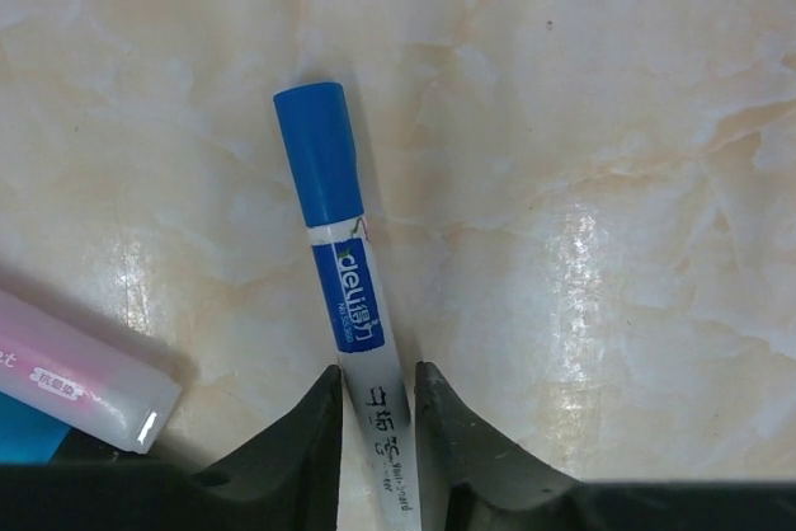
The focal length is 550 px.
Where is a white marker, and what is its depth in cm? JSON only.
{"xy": [311, 107], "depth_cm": 12.1}
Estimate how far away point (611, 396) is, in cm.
15.7
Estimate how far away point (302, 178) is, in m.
0.13
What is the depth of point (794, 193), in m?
0.14
